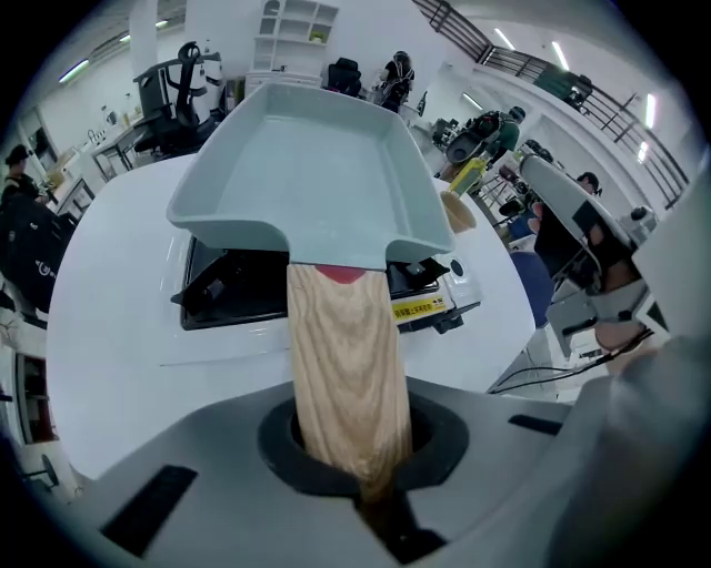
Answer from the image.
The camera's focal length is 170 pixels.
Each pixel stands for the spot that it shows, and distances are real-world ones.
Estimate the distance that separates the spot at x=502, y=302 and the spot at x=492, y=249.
Roughly 187mm.
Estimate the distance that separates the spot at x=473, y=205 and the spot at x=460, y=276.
Roughly 554mm.
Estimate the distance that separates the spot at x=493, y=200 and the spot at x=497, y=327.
Roughly 4076mm.
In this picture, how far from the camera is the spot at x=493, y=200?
Depth: 2737mm.
